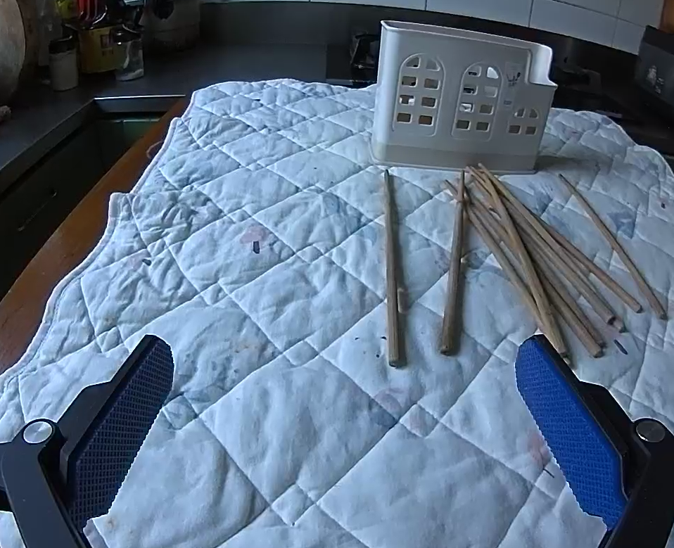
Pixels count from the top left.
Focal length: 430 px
How far is the spot at (14, 380) from me, looking through this camera? (in mm) Leave out the unit.
Answer:
198
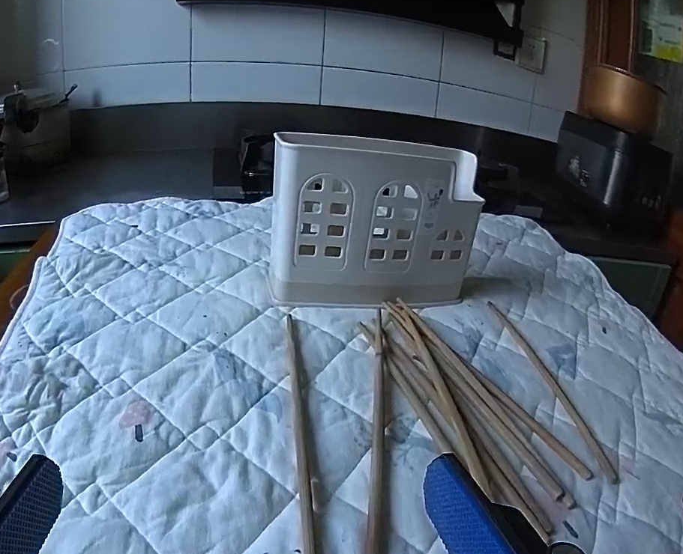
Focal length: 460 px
How far is the spot at (129, 381) from me, looking through this camera? (in mm) Leave out the unit.
Answer:
289
